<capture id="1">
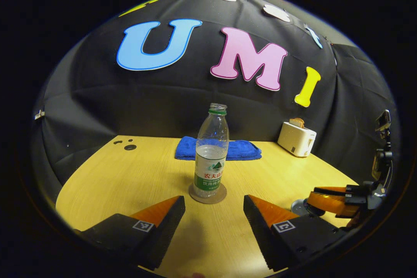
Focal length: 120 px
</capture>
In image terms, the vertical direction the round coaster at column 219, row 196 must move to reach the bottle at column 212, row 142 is up.
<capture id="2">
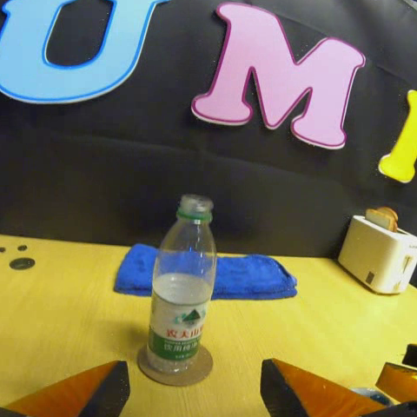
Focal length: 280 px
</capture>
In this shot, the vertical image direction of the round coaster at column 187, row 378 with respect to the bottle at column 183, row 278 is down.
